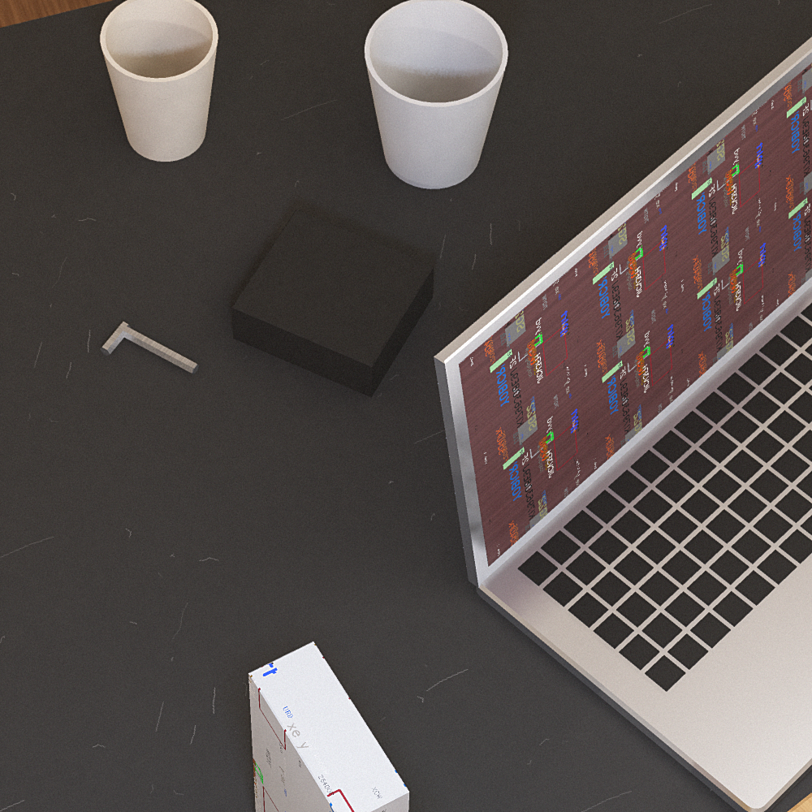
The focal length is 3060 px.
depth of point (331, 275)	6 feet
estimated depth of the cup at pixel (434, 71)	6 feet
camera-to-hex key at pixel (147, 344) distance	6 feet
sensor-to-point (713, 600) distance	6 feet
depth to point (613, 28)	6 feet
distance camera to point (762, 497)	6 feet
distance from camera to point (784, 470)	6 feet
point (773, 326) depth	6 feet
